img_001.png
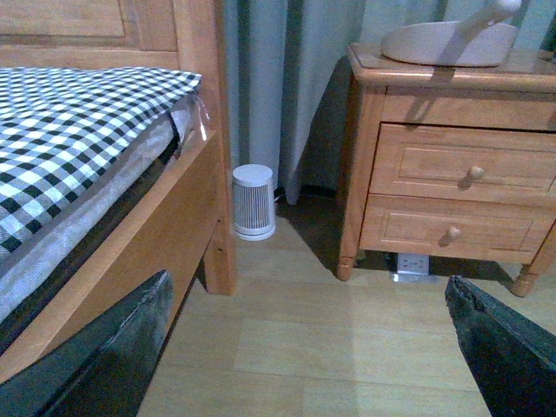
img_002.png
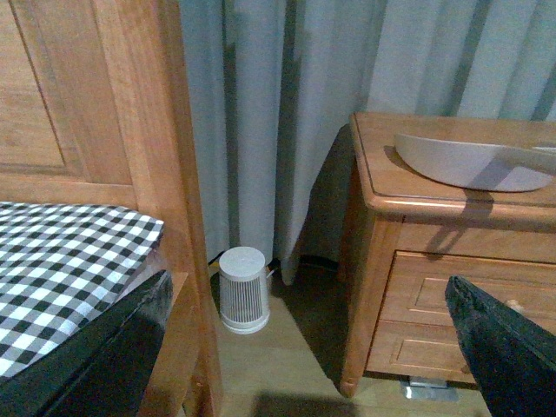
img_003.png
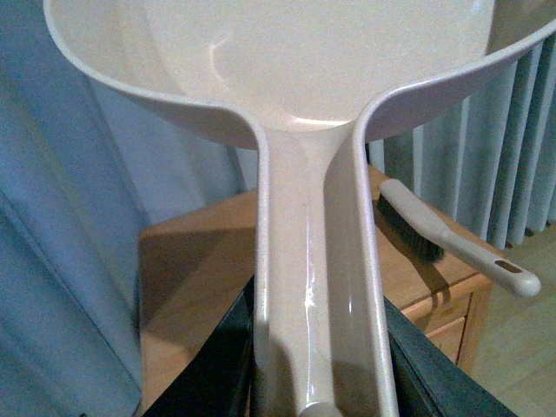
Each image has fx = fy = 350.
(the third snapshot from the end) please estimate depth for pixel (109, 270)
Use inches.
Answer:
It's 11 inches away.
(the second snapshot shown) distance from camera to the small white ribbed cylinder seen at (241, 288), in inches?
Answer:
Around 32 inches.
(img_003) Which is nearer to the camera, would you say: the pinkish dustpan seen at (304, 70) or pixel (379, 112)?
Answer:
It's pixel (379, 112).
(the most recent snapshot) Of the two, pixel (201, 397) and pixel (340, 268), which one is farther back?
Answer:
Pixel (340, 268), by depth.
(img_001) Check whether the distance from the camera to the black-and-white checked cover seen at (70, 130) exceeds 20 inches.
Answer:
No
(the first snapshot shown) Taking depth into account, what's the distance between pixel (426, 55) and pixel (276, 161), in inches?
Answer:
Straight line: 20 inches.
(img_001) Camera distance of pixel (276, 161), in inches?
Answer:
About 40 inches.
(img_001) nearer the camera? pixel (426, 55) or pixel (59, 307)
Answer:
Pixel (59, 307), I think.
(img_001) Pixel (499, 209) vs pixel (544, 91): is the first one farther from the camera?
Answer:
Yes
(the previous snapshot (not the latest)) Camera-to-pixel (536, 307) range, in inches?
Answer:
Its depth is about 21 inches.
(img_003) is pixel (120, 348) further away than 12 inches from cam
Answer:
Yes
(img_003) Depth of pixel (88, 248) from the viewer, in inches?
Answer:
That's 23 inches.
